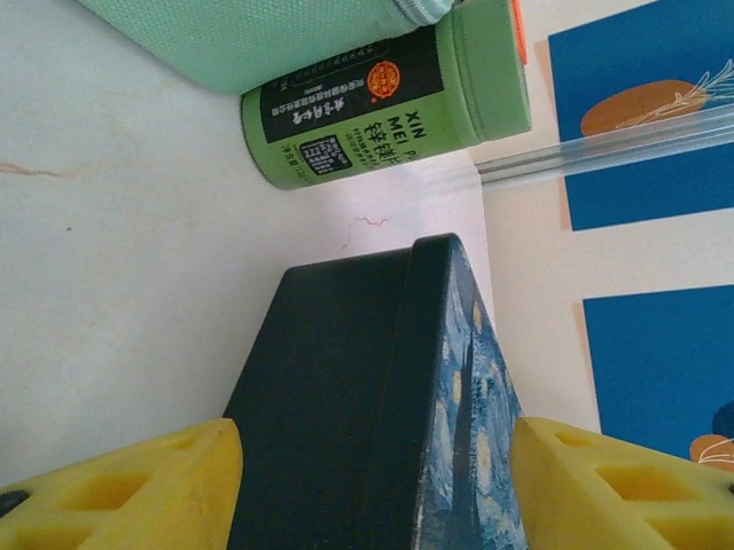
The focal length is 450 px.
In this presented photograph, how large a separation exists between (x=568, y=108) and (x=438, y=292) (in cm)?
60.0

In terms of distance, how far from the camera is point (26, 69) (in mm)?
109

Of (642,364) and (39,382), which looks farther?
(642,364)

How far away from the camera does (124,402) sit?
120mm

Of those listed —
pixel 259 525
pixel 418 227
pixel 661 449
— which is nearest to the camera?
pixel 259 525

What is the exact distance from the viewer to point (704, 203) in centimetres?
65.5

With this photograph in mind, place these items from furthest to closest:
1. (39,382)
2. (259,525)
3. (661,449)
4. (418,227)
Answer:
(661,449)
(418,227)
(259,525)
(39,382)

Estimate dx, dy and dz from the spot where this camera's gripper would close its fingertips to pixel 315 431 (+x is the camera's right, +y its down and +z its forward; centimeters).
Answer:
(-1.7, 1.3, 4.3)

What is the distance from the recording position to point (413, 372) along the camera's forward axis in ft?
0.43

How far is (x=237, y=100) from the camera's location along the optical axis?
18.1cm

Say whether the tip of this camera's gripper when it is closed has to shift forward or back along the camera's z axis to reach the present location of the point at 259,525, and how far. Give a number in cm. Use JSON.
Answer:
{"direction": "forward", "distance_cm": 2.9}

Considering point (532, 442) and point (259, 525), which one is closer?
point (532, 442)

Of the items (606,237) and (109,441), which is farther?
(606,237)

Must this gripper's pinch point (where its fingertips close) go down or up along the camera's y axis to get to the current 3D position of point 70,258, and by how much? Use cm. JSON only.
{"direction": "up", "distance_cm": 3.8}

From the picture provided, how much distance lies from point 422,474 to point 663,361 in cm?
67.0

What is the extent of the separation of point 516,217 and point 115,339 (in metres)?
0.73

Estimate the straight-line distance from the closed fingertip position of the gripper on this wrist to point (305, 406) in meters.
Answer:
0.06

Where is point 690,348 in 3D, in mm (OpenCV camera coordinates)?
(452, 107, 625)

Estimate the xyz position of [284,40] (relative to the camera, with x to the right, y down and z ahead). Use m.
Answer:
(-0.025, -0.070, 0.135)

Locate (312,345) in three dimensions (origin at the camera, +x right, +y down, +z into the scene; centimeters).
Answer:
(-2.0, 2.6, 16.2)

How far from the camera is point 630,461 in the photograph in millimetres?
71

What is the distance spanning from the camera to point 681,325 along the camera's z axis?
2.085 feet

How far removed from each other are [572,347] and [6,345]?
0.71 meters

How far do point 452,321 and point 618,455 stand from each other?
7.9 cm

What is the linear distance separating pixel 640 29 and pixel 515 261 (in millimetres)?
361

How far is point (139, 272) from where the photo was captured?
0.13m

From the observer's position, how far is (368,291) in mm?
171
